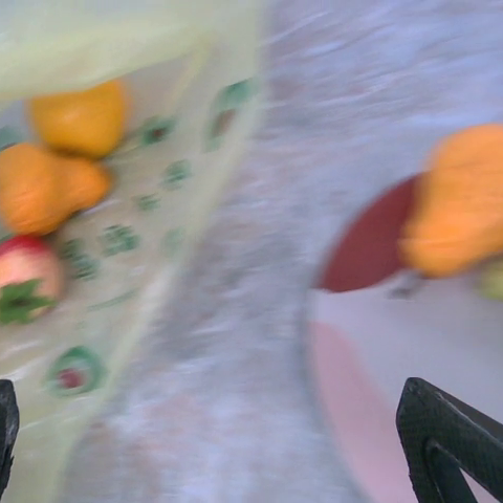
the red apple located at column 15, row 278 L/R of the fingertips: left
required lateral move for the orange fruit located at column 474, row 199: right
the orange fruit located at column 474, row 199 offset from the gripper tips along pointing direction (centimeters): 12.4
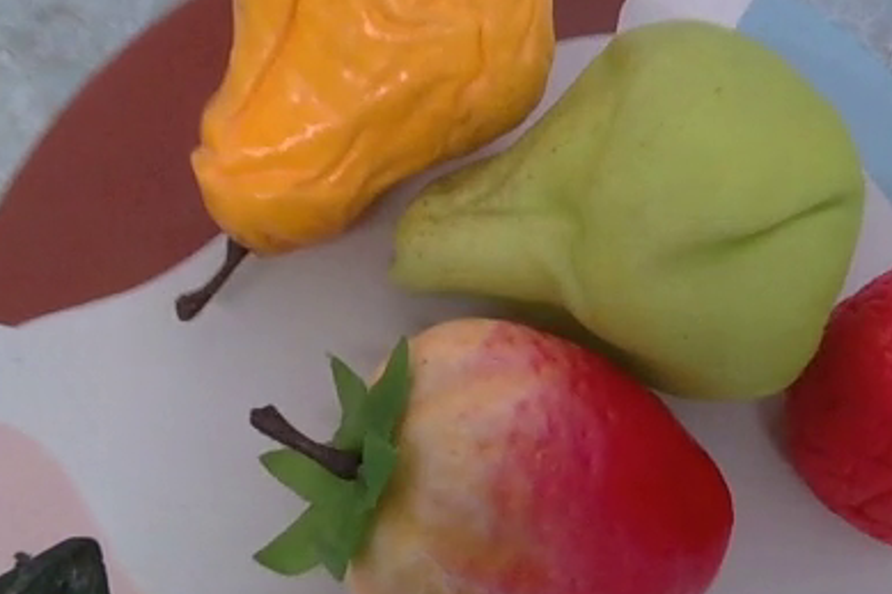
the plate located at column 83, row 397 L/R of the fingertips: left
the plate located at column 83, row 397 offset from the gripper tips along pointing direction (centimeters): 7.5
